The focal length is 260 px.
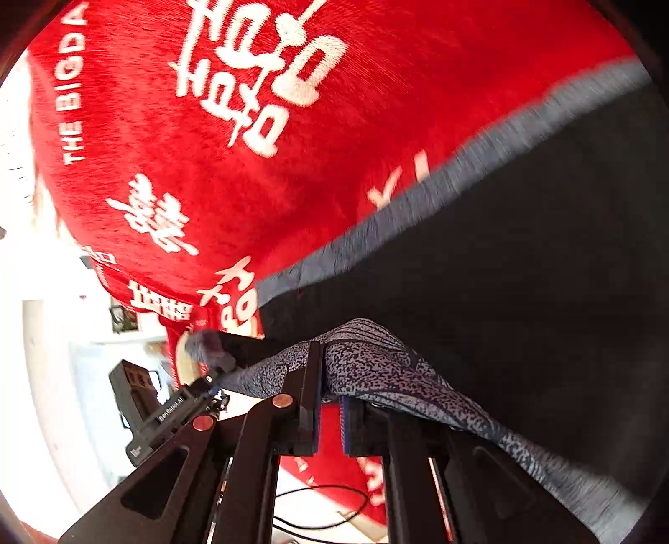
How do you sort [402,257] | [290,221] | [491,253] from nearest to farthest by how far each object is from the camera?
[491,253] < [402,257] < [290,221]

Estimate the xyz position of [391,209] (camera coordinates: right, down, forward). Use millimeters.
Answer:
(60, -74, 241)

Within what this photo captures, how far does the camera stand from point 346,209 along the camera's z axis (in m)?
0.31

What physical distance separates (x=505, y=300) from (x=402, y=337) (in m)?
0.10

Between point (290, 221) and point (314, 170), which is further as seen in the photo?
point (290, 221)

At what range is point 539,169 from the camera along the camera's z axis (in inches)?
4.56

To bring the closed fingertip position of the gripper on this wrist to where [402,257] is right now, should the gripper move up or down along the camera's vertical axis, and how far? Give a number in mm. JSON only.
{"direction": "up", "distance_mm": 62}

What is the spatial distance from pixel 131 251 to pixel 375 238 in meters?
0.60

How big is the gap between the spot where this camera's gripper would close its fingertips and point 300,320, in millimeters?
231

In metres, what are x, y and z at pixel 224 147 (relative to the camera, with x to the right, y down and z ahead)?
(-0.118, -0.153, 0.239)

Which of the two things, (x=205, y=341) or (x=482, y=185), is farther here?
(x=205, y=341)

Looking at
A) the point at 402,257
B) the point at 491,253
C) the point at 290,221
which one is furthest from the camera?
the point at 290,221

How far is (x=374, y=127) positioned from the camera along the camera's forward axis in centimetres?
20.0

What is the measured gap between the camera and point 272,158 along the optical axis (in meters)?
0.24

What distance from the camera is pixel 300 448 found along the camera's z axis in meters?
0.07

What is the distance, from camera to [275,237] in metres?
0.40

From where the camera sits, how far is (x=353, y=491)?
0.957ft

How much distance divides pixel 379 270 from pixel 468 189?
11.7 cm

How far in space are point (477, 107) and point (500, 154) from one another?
0.05 metres

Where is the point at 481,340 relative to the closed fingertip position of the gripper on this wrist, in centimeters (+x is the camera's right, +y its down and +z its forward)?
(10.2, 0.1, 2.4)

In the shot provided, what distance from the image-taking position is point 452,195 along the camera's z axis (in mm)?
180

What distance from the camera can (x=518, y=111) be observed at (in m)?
0.12

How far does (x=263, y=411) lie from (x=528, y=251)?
0.17 meters

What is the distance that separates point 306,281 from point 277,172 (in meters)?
0.15

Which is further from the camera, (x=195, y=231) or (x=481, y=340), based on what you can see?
(x=195, y=231)

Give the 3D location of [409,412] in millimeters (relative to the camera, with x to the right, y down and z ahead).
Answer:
(24, 40, 71)

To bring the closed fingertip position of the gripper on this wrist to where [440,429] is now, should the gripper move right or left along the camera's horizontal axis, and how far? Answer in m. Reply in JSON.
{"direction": "right", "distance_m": 0.032}
